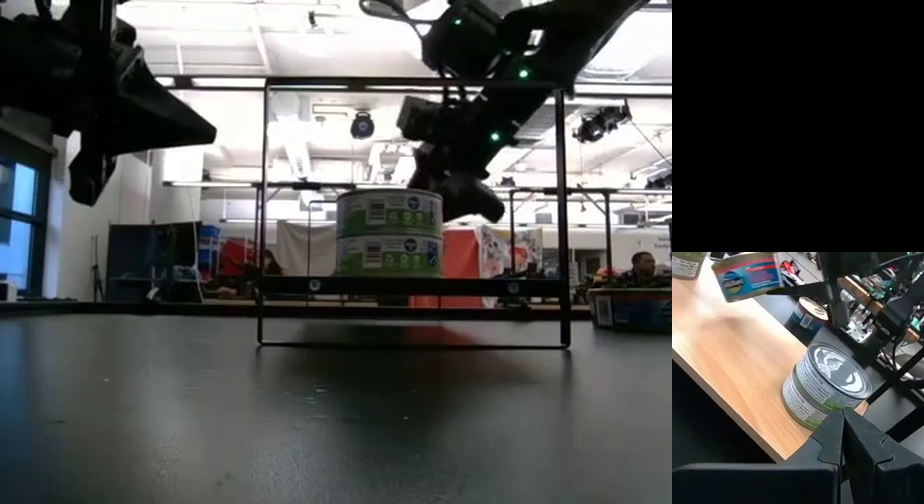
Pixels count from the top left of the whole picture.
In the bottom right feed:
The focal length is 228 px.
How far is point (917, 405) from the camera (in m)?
0.613
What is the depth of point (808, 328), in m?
0.550
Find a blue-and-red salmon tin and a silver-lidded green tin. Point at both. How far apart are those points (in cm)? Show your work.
Blue-and-red salmon tin: pixel (748, 276), depth ≈ 27.1 cm
Silver-lidded green tin: pixel (825, 385), depth ≈ 21.9 cm
Difference across the image ≈ 15.9 cm
Depth difference = 27.1 - 21.9 = 5.2 cm
Straight-line distance = √(difference across the image² + depth difference²) = √(15.9² + 5.2²) = 16.7 cm
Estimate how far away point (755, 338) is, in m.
0.311
